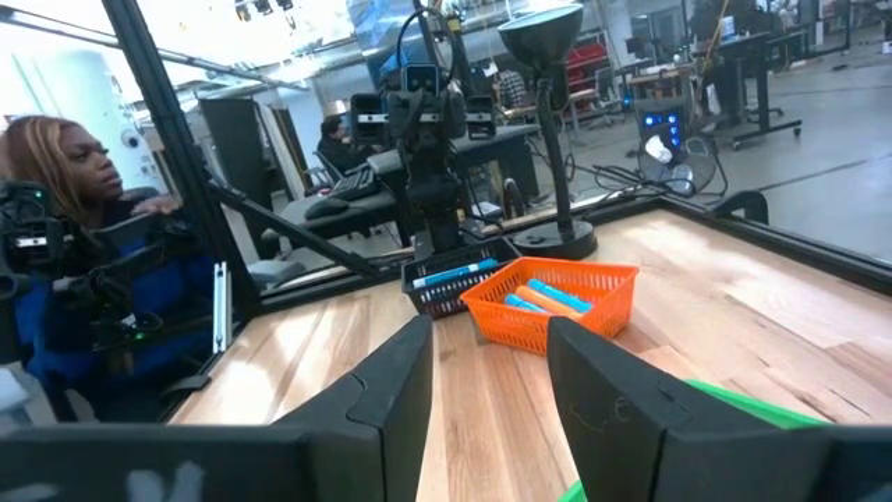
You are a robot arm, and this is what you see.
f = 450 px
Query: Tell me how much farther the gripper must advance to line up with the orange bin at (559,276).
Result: roughly 37.2 centimeters
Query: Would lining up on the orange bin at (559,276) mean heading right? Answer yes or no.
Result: yes
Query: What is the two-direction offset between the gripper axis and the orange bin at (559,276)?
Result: 11.4 centimeters to the right, then 14.8 centimeters down
